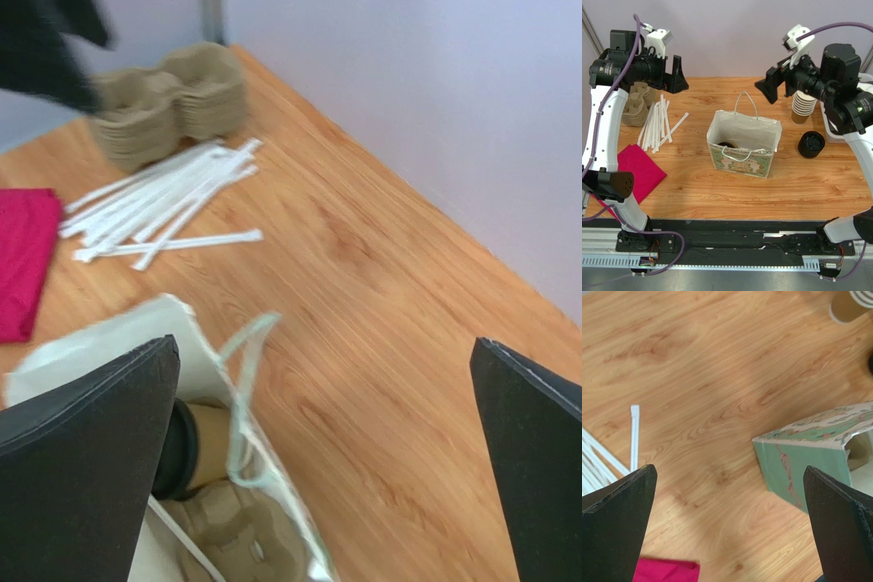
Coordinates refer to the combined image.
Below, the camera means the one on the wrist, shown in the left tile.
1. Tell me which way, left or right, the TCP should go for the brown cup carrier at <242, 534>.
Left.
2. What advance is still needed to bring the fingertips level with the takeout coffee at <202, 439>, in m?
0.104 meters.
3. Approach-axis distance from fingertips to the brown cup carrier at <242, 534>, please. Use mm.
60 millimeters.
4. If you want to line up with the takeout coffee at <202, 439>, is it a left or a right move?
Left.
